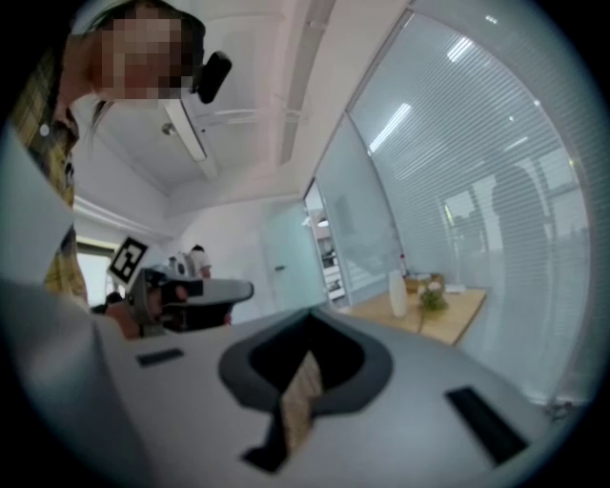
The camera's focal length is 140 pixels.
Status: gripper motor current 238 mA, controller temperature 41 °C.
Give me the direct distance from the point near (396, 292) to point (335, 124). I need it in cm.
Around 171cm, point to point.
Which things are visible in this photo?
A person, a wooden table holding a white vase and a plant, glass partitions with blinds, a door, ceiling lights and gripper equipment are visible.
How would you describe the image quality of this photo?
Slightly soft, with strong fisheye distortion and dark corners.
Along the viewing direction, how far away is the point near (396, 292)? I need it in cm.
The point near (396, 292) sits about 54cm away.
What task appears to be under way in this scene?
A person appears to be operating or demonstrating with a hand-held gripper device, though the exact task is not clear.
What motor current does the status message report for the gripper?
238 mA
